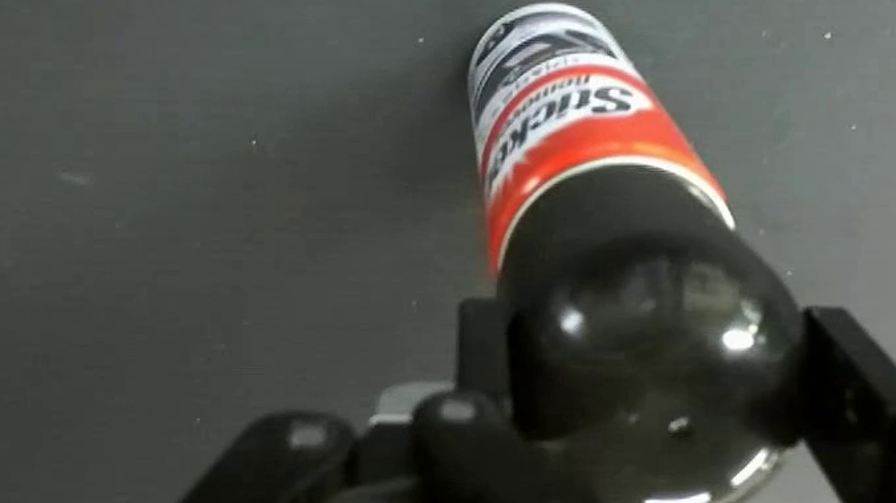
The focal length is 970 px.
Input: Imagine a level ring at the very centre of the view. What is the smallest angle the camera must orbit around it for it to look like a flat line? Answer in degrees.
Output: 64
